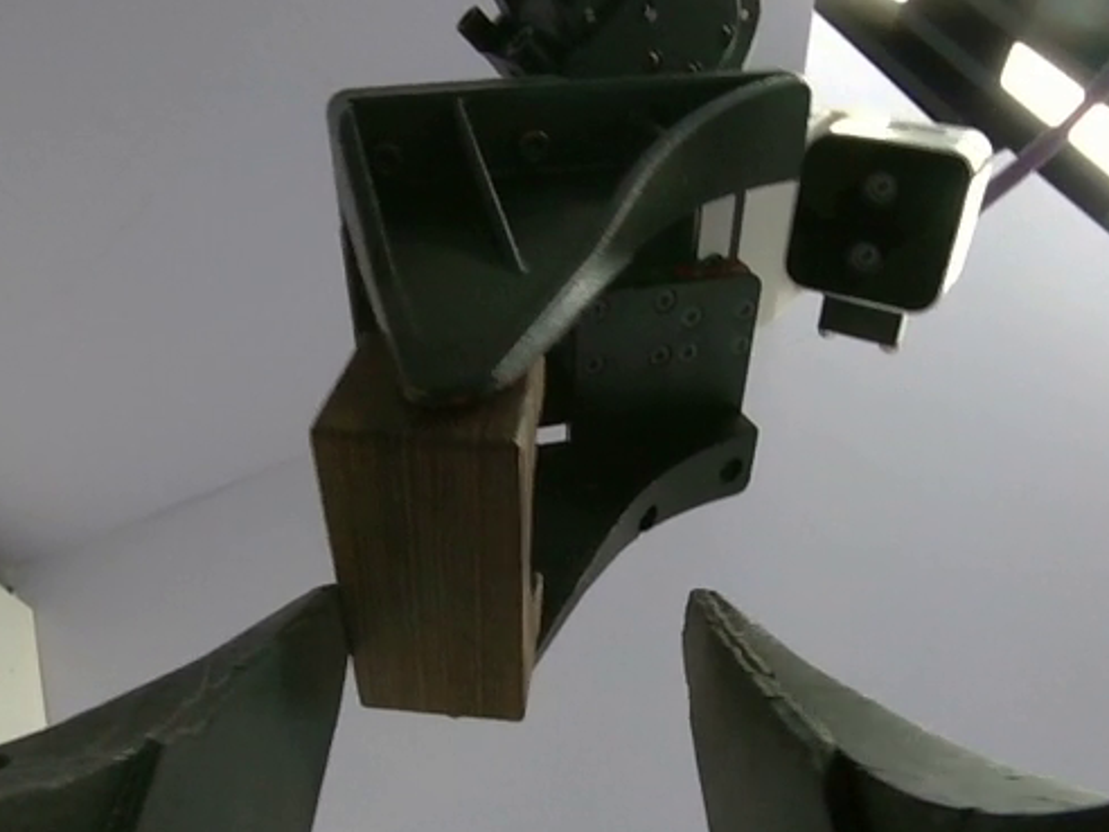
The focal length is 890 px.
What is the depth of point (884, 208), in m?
0.23
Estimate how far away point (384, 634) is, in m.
0.14
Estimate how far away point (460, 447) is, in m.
0.12
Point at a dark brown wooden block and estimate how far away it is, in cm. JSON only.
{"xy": [422, 488], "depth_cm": 12.4}
